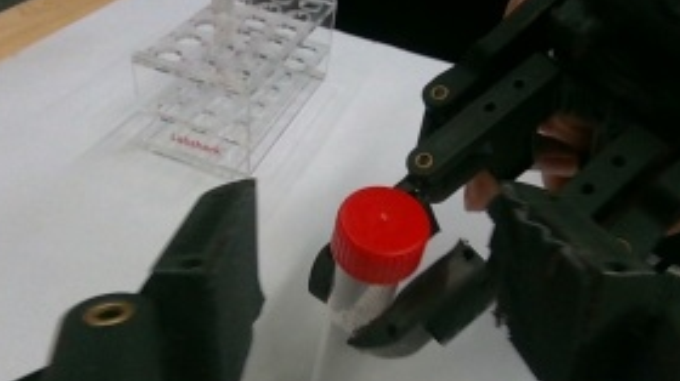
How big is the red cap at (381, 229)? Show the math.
Physical size ≈ 2.2 cm
Edge pixels: (361, 280), (397, 190)
Size in pixels = √((397 - 361)² + (280 - 190)²) = 97 px
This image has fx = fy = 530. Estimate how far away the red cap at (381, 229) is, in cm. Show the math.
Distance from the camera = focal length × physical size / size in pixels = 530 × 2.2 / 97 = 12.0 cm
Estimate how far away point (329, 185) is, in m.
0.365
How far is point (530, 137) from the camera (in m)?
0.165
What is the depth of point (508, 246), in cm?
9.4
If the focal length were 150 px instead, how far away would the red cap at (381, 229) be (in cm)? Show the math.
Distance from the camera = focal length × physical size / size in pixels = 150 × 2.2 / 97 = 3.4 cm
